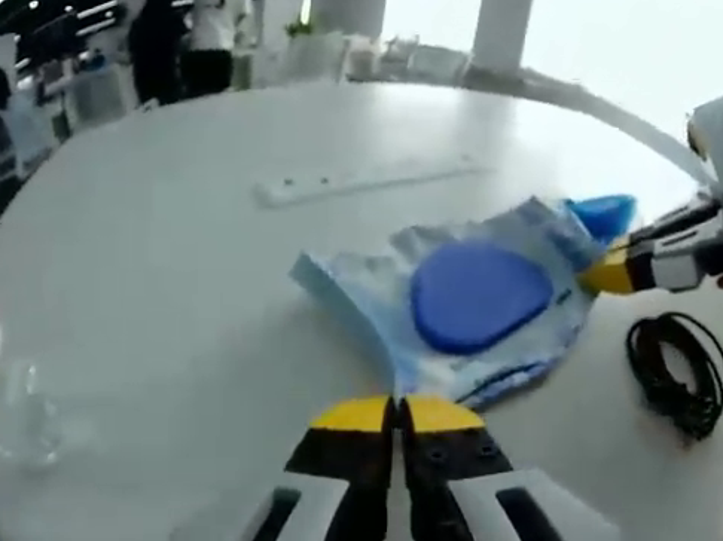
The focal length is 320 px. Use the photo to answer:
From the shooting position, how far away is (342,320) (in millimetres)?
164

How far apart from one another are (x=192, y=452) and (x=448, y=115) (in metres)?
0.66

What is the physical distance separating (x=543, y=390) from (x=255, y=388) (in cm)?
15.0

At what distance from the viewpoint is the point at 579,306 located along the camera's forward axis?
178 mm

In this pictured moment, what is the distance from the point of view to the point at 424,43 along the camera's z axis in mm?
2052

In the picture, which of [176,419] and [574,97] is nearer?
[176,419]

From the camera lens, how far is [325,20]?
447.2 cm

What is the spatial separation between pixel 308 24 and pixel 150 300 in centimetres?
351.2

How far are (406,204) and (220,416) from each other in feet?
0.73

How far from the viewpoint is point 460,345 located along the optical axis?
0.497ft

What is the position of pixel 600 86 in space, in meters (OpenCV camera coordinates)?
(1.636, -1.297, 1.451)

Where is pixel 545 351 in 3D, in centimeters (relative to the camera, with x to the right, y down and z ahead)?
(10.4, 4.7, 15.4)

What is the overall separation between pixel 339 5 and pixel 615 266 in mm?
5900

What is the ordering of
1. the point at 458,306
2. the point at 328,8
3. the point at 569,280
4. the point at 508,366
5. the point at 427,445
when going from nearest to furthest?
the point at 427,445 < the point at 508,366 < the point at 458,306 < the point at 569,280 < the point at 328,8

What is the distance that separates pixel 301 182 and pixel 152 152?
0.875 feet

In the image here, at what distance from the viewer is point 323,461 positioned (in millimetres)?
72

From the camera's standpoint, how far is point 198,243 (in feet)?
0.71

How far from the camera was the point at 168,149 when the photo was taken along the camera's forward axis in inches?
14.32

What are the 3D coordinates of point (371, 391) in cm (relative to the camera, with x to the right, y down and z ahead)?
(0.4, 5.7, 14.2)

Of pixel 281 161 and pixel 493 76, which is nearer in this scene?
pixel 281 161

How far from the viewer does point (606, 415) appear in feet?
0.41

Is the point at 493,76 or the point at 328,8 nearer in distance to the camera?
the point at 493,76

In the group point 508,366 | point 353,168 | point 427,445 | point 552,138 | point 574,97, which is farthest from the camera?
point 574,97
